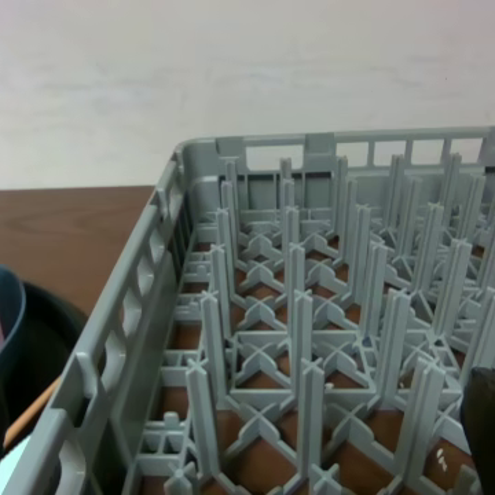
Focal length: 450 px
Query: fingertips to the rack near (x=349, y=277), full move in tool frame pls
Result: 9.7 centimeters to the right / 11.3 centimeters down / 26.7 centimeters forward
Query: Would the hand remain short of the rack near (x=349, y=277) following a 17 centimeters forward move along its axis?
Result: yes
